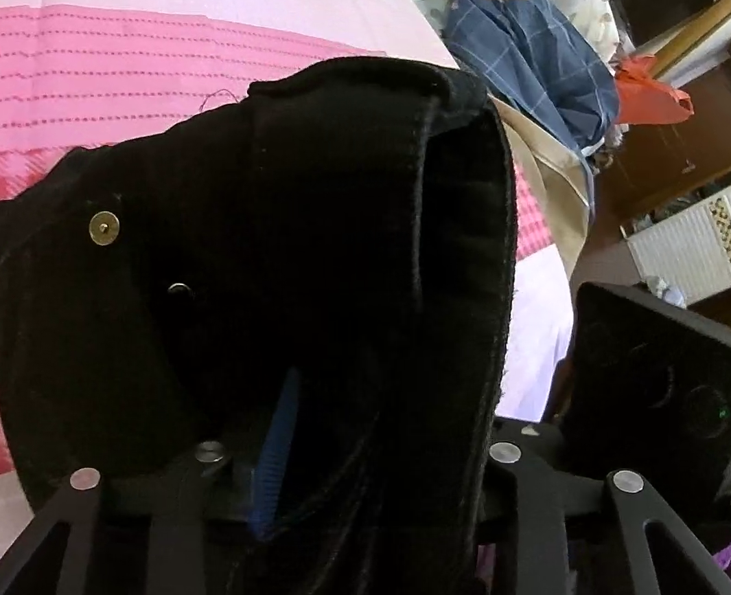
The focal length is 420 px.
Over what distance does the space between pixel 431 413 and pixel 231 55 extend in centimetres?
32.5

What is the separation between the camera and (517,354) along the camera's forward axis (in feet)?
1.41

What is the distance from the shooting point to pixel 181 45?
25.8cm

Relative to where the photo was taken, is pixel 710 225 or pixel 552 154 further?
pixel 710 225

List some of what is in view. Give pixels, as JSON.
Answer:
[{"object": "black pants", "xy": [245, 277]}]

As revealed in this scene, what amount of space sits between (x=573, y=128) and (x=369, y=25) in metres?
0.54

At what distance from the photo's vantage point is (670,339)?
10.6 cm

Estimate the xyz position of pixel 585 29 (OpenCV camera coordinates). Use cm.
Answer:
(61.0, -71.0, 86.1)

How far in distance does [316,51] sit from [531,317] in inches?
15.02

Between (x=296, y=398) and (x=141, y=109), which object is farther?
(x=141, y=109)

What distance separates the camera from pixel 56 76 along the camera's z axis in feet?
0.61

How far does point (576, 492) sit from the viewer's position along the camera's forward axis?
0.07 m

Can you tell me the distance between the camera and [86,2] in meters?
0.21

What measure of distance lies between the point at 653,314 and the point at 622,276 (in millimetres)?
3725

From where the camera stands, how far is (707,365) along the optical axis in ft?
0.30

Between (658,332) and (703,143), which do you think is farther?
(703,143)

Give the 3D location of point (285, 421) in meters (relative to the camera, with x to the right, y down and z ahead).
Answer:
(-0.017, 0.027, 0.088)

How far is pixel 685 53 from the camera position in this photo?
1.67 meters
